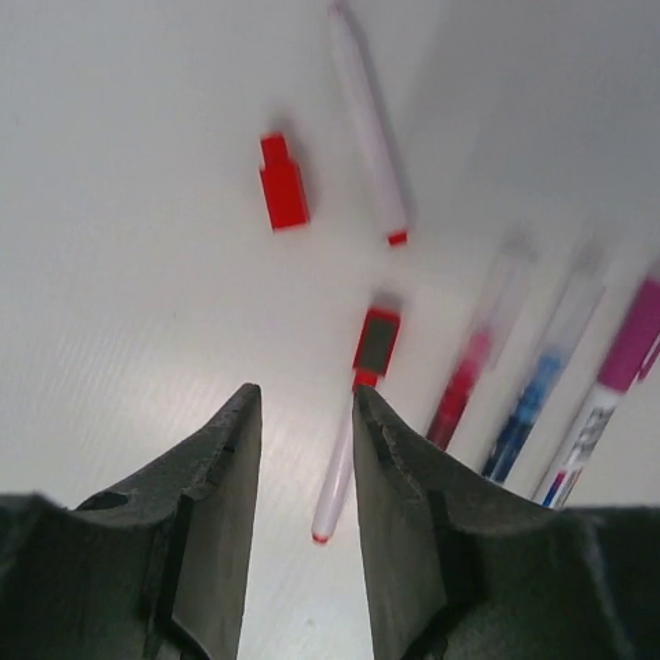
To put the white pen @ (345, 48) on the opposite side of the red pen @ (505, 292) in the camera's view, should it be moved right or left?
right
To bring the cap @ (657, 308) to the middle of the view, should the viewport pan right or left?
right
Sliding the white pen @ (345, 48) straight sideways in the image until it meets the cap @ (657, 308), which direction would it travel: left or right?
right
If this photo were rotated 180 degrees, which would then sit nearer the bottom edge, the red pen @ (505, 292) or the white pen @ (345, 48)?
the white pen
